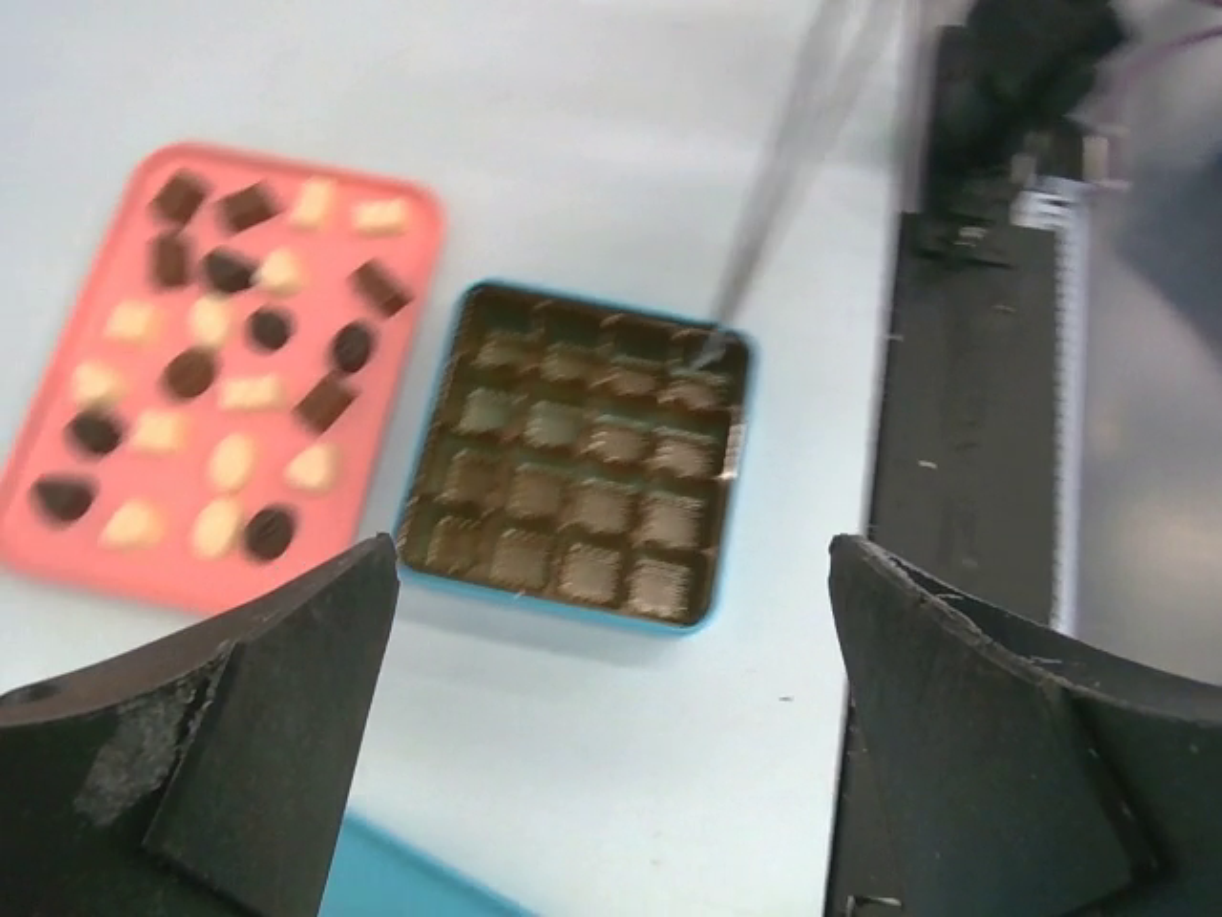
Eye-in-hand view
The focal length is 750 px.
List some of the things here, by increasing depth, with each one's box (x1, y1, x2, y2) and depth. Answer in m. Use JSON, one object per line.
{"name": "dark brown chocolate piece", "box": [242, 504, 296, 562], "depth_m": 0.444}
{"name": "white chocolate piece", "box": [191, 499, 242, 560], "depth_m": 0.446}
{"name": "dark brown chocolate piece", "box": [32, 474, 95, 523], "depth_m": 0.448}
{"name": "white chocolate piece", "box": [99, 501, 164, 548], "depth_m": 0.449}
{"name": "white chocolate piece", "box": [284, 443, 340, 493], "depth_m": 0.454}
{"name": "white chocolate piece", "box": [208, 434, 256, 493], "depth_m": 0.457}
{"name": "dark brown chocolate piece", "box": [67, 407, 122, 457], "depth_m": 0.459}
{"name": "dark brown chocolate piece", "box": [294, 374, 355, 434], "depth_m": 0.467}
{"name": "brown chocolate mold tray", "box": [397, 283, 750, 629], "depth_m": 0.467}
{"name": "white chocolate piece", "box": [220, 373, 286, 411], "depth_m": 0.470}
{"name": "dark brown chocolate piece", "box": [162, 348, 216, 399], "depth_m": 0.473}
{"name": "dark brown chocolate piece", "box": [330, 321, 374, 374], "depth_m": 0.477}
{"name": "dark brown chocolate piece", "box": [202, 246, 258, 294], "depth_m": 0.490}
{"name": "dark brown chocolate piece", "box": [351, 260, 412, 317], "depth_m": 0.492}
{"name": "white chocolate piece", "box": [256, 248, 304, 296], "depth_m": 0.494}
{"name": "dark brown chocolate piece", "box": [151, 231, 191, 288], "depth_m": 0.496}
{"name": "dark brown chocolate piece", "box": [218, 183, 279, 233], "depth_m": 0.503}
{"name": "dark brown chocolate piece", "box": [151, 170, 208, 227], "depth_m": 0.505}
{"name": "pink tray", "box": [0, 143, 443, 613], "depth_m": 0.507}
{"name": "white chocolate piece", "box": [288, 178, 336, 231], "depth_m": 0.509}

